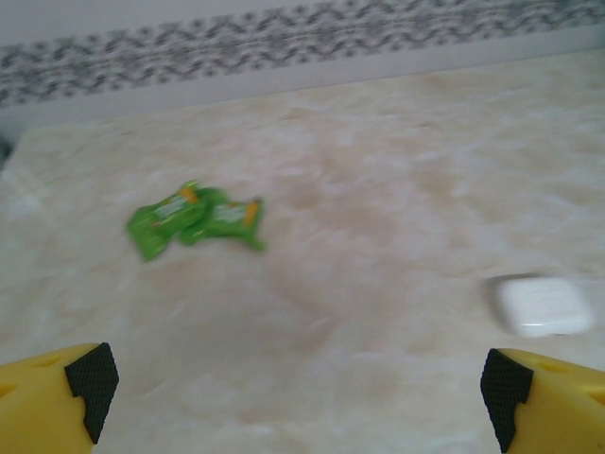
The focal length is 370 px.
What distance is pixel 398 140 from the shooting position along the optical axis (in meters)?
0.420

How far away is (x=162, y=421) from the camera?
0.831 ft

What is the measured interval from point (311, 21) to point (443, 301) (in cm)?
35.2

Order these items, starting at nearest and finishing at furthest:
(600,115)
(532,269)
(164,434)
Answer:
(164,434) < (532,269) < (600,115)

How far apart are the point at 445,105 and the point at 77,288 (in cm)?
44.9

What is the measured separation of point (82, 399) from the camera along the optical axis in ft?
0.282

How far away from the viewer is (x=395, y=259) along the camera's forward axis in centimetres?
32.1

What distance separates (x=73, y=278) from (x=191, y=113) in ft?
0.844

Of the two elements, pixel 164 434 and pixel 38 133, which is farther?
pixel 38 133

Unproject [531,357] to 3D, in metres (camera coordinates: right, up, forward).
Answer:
(0.052, -0.028, 0.082)

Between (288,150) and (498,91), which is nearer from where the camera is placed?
(288,150)

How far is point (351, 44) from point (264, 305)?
0.349 metres

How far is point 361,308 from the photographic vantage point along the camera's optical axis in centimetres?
29.5

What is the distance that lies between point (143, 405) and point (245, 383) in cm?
7.4

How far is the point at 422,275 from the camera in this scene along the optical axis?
30.9 centimetres

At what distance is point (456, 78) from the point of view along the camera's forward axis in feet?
1.610

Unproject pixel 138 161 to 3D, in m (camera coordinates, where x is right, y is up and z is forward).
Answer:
(-0.185, 0.081, 0.436)

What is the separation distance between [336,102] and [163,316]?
0.333m

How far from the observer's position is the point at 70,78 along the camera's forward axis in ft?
1.480

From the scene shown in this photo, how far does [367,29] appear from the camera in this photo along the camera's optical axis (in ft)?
1.488

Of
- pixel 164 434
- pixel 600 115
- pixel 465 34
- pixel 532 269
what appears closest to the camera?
pixel 164 434

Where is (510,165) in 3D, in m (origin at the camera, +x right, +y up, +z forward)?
(0.222, 0.066, 0.382)

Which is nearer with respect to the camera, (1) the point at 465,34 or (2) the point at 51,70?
(2) the point at 51,70
